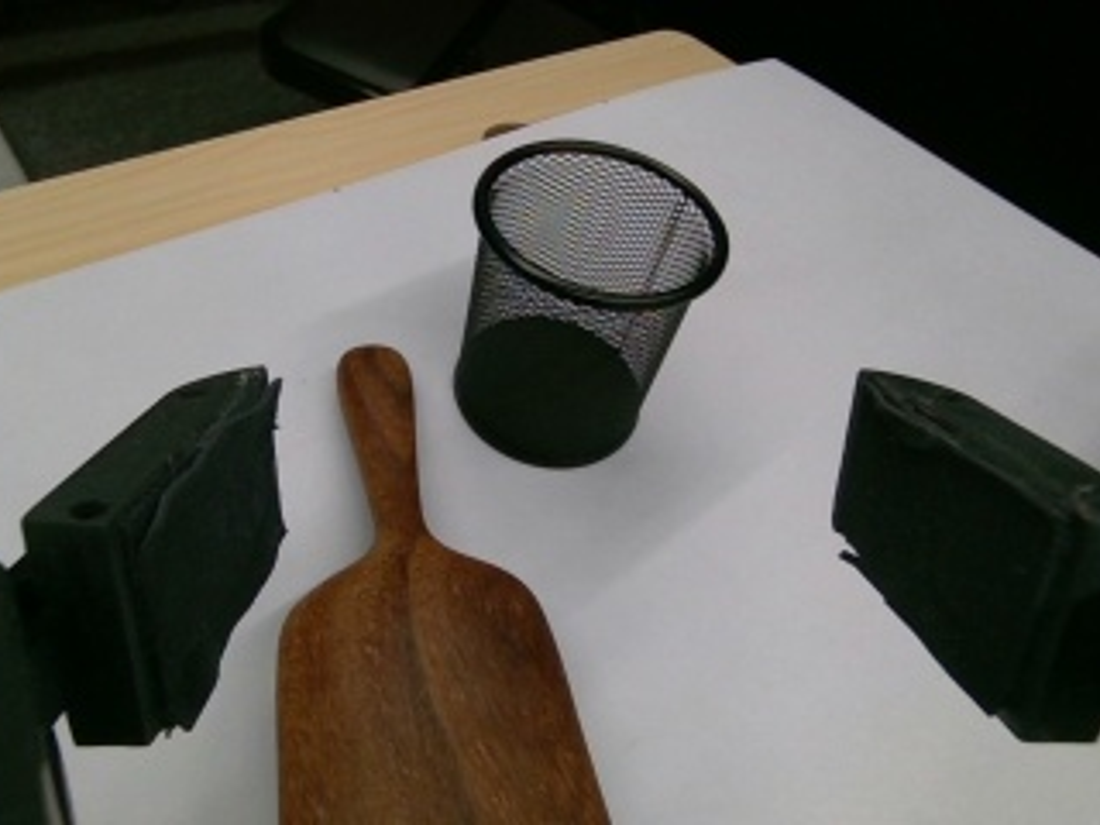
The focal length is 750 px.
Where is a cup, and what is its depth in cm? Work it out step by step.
Pixel: (606, 242)
Opposite edges: (483, 437), (638, 157)
Apparent size = √((638 - 483)² + (437 - 157)²) = 320 px
Physical size ≈ 12.6 cm
Depth = focal length · physical size / apparent size = 750 · 12.6 / 320 = 29.5 cm
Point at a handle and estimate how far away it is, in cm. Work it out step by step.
Pixel: (372, 376)
Opposite edges: (355, 444), (413, 438)
Apparent size = √((413 - 355)² + (444 - 438)²) = 58 px
Physical size ≈ 2.1 cm
Depth = focal length · physical size / apparent size = 750 · 2.1 / 58 = 27.2 cm
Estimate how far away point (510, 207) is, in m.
0.290
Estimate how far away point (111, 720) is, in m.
0.073
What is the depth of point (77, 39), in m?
1.562
